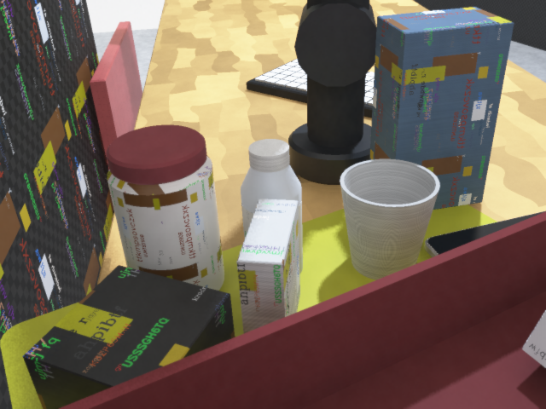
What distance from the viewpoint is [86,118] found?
1505 millimetres

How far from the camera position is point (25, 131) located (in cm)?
102.7

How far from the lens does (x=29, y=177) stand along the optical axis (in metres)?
1.026

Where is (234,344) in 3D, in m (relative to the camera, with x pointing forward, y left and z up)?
(0.293, 0.020, -0.073)

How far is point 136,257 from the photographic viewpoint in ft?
1.314

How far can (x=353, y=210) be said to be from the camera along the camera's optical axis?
419 mm

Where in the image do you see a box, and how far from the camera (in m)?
[440, 95], 0.472 m

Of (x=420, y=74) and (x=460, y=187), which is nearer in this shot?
(x=420, y=74)

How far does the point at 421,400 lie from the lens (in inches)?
13.56

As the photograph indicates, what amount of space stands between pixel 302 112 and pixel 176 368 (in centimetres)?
52.6

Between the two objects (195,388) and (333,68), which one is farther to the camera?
(333,68)

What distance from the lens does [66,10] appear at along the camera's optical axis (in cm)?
141.0

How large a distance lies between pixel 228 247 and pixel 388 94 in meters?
0.195

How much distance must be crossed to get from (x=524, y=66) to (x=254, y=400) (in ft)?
11.519

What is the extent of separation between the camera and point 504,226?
1.611 ft

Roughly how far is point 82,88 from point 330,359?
1340 mm

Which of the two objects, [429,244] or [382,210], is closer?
[382,210]

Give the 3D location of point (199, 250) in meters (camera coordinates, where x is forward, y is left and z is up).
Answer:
(0.402, 0.053, -0.033)
